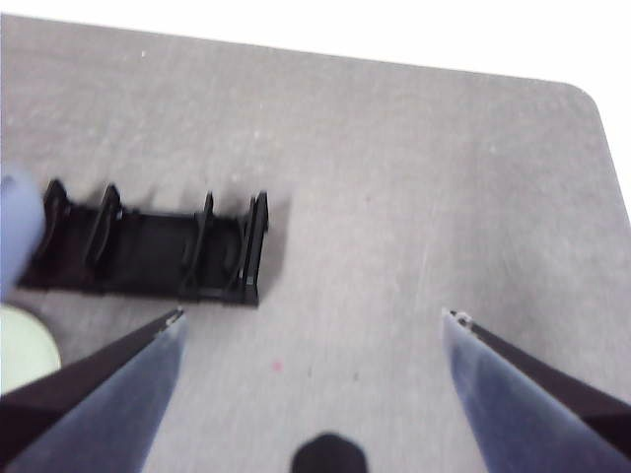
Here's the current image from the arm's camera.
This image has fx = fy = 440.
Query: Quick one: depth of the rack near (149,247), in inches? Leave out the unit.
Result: 21.3
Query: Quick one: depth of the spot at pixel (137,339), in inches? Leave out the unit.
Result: 4.1
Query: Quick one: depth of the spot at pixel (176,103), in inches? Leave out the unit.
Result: 26.1
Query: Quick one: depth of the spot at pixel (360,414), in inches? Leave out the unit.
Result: 18.8
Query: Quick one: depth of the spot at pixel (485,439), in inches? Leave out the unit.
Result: 4.2
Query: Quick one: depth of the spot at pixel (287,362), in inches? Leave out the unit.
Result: 19.6
